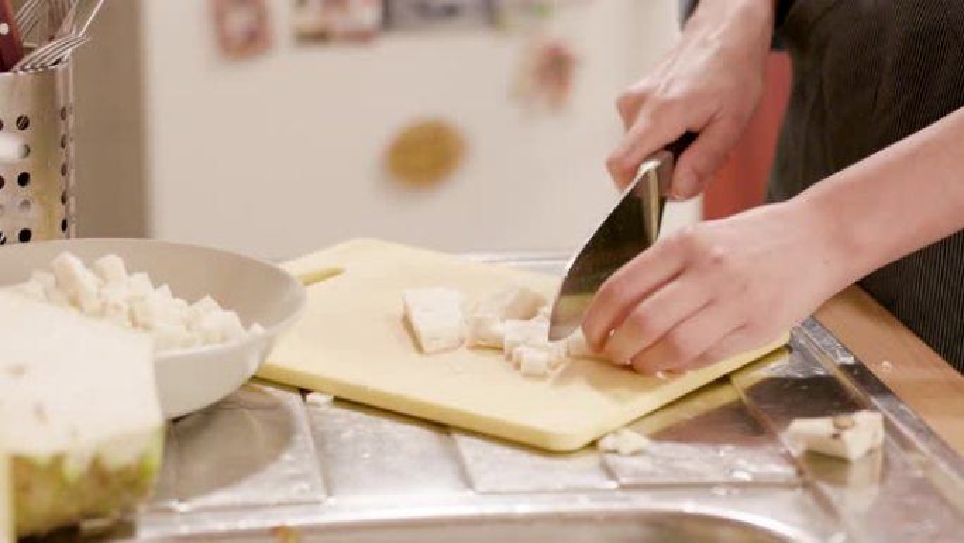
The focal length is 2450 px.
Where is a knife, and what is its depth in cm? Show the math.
Position in the image: (616, 239)
Opposite edges: (550, 340), (689, 133)
Size in pixels = sqrt((689 - 550)^2 + (340 - 133)^2) = 249 px
Real size: about 18.2 cm
Distance from the camera = focal length * real size / size in pixels = 2450 * 18.2 / 249 = 179.1 cm
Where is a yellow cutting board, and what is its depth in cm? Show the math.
Position in the image: (453, 380)
Opposite edges: (305, 316), (778, 346)
Size in pixels = sqrt((778 - 305)^2 + (346 - 316)^2) = 474 px
Real size: about 32.7 cm
Distance from the camera = focal length * real size / size in pixels = 2450 * 32.7 / 474 = 169.0 cm
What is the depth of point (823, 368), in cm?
174.2
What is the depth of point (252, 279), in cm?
168.9
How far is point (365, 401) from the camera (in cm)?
165.6
